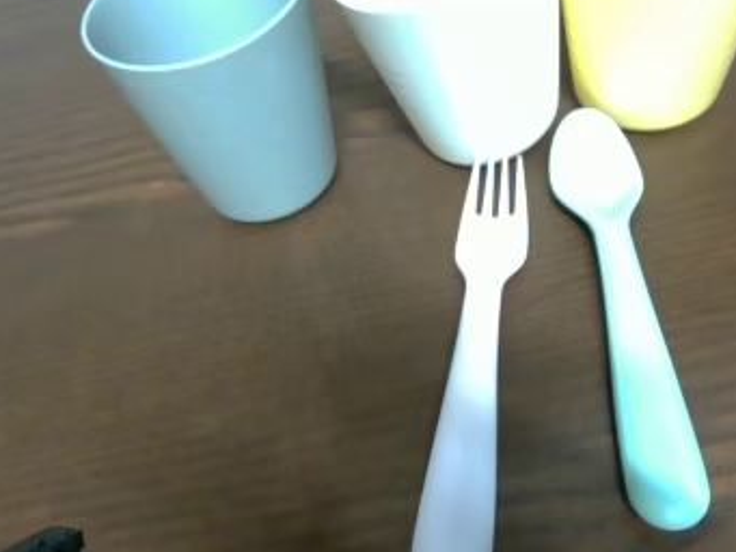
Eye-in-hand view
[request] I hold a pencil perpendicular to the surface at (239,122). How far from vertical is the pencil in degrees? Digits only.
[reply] 83
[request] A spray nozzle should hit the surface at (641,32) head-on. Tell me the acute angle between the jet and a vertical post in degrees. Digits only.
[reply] 79
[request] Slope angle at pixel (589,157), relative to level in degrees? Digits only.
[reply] 4
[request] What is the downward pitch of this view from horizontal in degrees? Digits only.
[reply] 50
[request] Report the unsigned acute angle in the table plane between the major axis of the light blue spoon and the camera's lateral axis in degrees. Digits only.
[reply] 88
